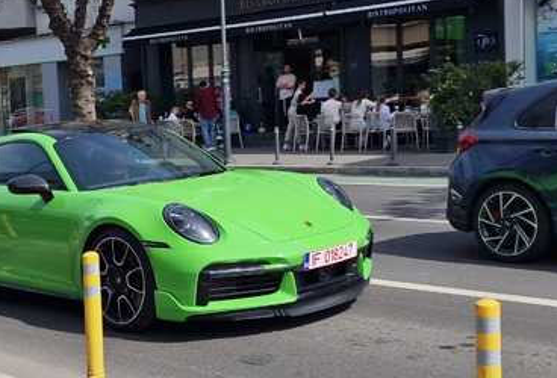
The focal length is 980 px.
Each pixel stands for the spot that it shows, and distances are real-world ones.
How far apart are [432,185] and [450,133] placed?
486 centimetres

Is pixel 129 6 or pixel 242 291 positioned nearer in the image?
pixel 242 291

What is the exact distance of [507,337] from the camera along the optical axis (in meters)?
6.35

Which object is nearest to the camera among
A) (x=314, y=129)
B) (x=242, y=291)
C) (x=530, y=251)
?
(x=242, y=291)

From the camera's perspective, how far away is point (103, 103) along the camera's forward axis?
28.3 m

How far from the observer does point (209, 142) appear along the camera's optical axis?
2469 centimetres

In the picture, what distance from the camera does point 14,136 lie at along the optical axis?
26.2 feet

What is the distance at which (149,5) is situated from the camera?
2862 cm

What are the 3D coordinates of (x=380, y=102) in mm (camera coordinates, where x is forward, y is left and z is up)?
(22430, -2331, 1991)

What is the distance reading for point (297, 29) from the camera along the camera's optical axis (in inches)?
984

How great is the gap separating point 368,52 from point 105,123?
645 inches

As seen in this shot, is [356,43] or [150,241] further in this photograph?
[356,43]

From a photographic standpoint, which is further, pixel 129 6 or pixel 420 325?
pixel 129 6

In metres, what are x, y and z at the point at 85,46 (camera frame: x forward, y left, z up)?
(22.02, 4.39, 3.26)

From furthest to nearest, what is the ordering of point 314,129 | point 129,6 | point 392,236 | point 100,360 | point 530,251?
point 129,6 → point 314,129 → point 392,236 → point 530,251 → point 100,360

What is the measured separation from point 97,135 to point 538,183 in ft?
12.3

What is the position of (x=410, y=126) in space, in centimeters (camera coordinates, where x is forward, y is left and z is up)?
(2165, -291, 139)

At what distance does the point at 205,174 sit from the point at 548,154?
296cm

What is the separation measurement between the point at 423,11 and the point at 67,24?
7.92m

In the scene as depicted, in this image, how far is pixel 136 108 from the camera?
85.0ft

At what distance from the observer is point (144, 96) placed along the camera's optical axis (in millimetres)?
25529

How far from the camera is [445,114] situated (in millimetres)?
19150

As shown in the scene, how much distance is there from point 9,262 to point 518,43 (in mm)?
15529
